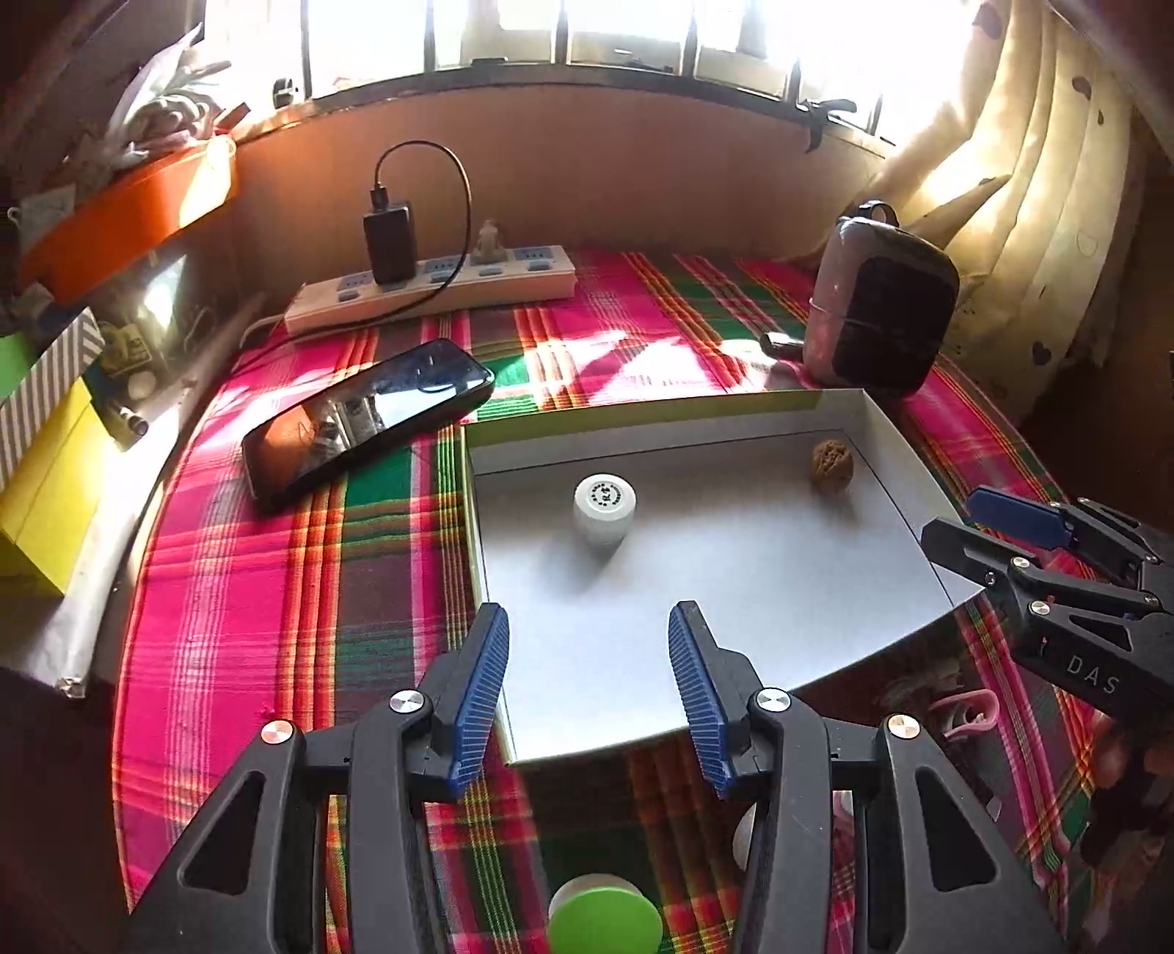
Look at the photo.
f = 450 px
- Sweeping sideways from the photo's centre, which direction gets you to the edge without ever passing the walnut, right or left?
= left
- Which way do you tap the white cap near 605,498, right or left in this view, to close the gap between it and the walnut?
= right
